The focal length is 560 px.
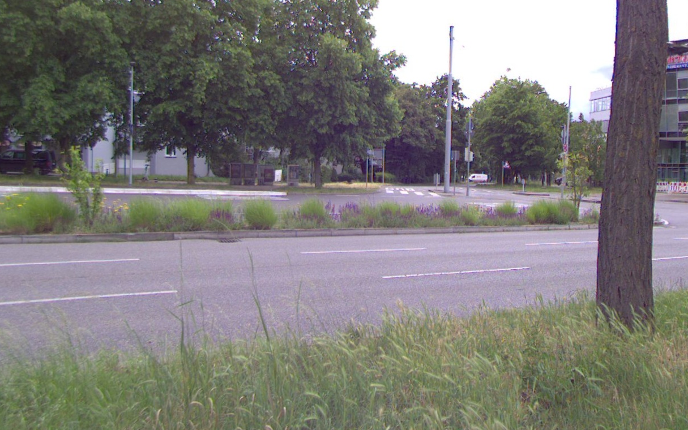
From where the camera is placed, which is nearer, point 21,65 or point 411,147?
point 21,65

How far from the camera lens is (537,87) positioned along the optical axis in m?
70.1

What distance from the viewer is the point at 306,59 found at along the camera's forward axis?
3486cm

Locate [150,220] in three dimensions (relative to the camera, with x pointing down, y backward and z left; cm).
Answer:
(10, -1338, 453)

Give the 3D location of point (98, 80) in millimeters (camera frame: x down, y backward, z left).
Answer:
(-6311, -27174, 11882)

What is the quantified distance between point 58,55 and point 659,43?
1224 inches

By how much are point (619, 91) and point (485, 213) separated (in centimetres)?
1376

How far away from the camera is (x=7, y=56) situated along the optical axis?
1150 inches

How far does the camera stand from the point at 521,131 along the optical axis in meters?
58.8

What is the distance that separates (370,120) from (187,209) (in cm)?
2254

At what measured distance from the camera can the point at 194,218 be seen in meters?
13.7

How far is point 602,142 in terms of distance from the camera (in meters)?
4.37

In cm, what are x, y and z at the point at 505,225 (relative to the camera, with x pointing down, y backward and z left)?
(32, -1765, -519)

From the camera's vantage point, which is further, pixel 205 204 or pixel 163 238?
pixel 205 204

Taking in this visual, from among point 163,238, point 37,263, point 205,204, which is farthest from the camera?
point 205,204

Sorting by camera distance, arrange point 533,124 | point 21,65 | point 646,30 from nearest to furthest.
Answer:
point 646,30
point 21,65
point 533,124

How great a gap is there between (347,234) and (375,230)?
130 cm

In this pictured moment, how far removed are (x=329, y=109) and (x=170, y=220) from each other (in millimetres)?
19142

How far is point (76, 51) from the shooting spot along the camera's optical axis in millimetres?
27798

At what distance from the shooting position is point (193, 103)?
30.1m

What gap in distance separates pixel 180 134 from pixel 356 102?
35.0ft

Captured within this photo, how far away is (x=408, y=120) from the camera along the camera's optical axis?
2551 inches

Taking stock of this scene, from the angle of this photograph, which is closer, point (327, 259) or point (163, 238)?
point (327, 259)
